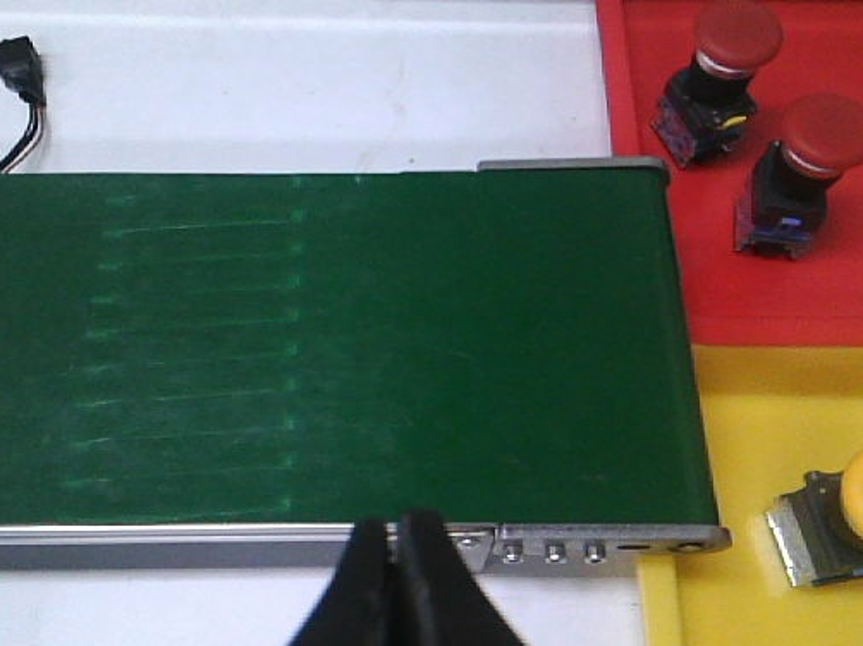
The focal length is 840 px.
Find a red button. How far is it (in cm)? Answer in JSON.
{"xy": [738, 35], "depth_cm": 37.2}
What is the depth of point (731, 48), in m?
0.370
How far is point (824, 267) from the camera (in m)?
0.408
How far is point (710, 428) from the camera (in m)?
0.375
